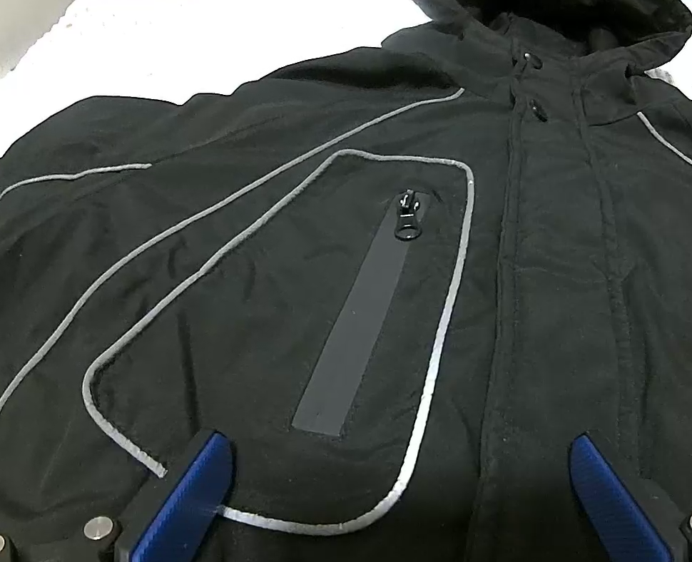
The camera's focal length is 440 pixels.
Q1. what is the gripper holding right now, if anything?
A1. it doesn't seem to be holding anything, its fingers are open over the dark cloth.

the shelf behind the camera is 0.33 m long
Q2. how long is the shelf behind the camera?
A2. 0.33 m

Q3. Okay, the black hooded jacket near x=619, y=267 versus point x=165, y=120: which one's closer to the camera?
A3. The black hooded jacket near x=619, y=267

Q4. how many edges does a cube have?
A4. 12 edges

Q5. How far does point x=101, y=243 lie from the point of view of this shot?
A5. Approx. 17.0 centimeters

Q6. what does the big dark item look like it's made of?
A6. woven synthetic fabric

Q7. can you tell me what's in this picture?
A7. a black hooded jacket with light grey piping and a zipped chest pocket is laid out on a white surface, with two blue-padded gripper fingers at the bottom.

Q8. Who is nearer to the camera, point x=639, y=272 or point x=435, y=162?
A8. Point x=639, y=272

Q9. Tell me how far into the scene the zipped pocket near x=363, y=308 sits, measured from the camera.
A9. Approx. 13.6 centimeters

